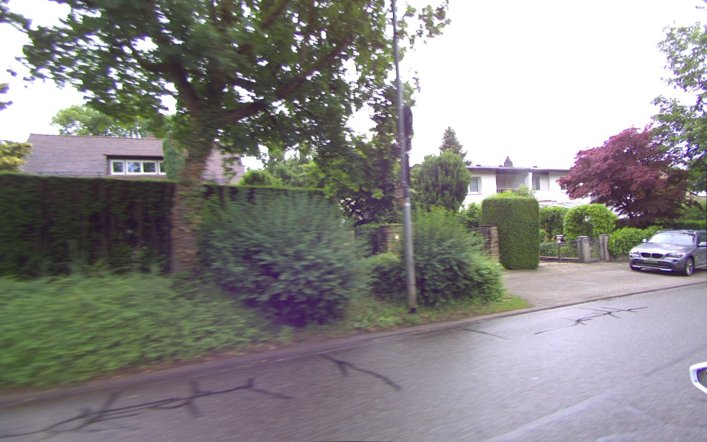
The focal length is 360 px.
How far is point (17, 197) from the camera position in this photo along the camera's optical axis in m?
7.20

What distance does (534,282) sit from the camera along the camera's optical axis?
1035cm

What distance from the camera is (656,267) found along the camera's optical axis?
46.2ft

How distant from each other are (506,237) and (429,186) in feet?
14.5

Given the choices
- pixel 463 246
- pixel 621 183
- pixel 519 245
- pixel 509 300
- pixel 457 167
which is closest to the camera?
pixel 463 246

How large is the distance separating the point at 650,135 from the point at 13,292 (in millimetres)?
28886

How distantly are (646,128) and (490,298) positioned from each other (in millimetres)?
17563

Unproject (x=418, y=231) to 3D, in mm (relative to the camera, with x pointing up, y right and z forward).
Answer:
(-151, 1225, 7169)

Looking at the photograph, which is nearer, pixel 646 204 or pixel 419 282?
pixel 419 282

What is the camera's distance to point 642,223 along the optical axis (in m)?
21.2

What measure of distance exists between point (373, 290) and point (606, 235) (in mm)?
14327

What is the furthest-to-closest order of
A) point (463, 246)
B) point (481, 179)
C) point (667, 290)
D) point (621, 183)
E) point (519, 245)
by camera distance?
1. point (481, 179)
2. point (621, 183)
3. point (519, 245)
4. point (667, 290)
5. point (463, 246)

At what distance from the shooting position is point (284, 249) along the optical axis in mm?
5335

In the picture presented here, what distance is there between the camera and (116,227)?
871 centimetres

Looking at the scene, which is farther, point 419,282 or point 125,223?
point 125,223

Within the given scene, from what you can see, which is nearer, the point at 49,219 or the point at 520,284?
the point at 49,219

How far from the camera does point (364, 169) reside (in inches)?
316

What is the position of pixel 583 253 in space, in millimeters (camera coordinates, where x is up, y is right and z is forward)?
(-1270, 10076, 16095)

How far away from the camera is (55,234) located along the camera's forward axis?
24.6 feet

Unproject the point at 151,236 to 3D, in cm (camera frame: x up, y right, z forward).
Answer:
(-29, -472, 836)

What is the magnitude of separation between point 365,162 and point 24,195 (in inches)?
270

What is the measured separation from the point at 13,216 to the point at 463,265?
9052 millimetres

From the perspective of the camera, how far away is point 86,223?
313 inches
